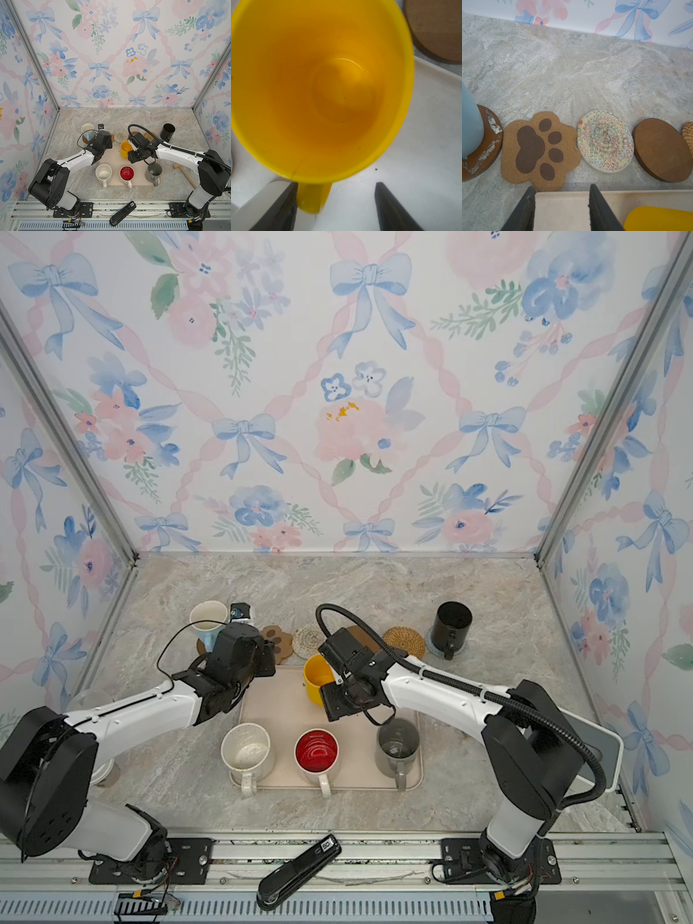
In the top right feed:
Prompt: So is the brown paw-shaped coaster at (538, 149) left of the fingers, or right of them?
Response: Looks like left.

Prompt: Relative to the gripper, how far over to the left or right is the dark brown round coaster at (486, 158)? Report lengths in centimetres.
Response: About 10.0 centimetres left.

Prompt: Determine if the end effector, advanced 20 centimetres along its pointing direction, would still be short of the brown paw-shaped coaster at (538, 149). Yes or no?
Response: No.

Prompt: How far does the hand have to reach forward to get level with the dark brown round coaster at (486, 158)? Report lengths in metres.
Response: 0.077 metres more.

